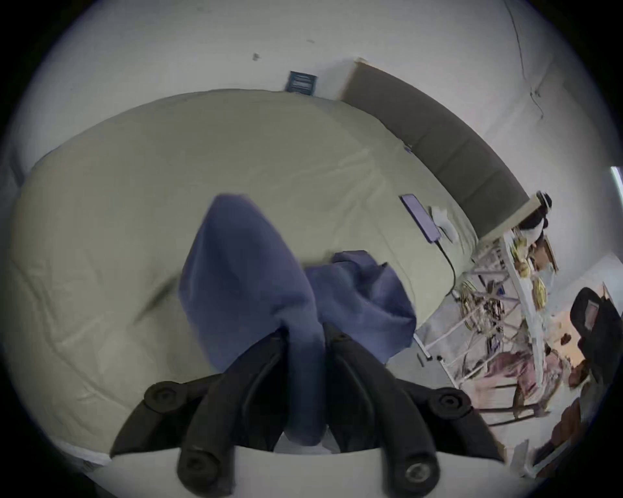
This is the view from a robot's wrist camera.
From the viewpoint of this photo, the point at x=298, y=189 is 357 mm away.
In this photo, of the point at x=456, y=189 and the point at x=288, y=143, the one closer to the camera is the point at x=288, y=143.
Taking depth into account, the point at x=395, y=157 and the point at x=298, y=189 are 467 mm apart.
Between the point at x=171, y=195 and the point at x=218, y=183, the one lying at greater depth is the point at x=218, y=183.
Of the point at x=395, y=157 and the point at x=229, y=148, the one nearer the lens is the point at x=229, y=148.
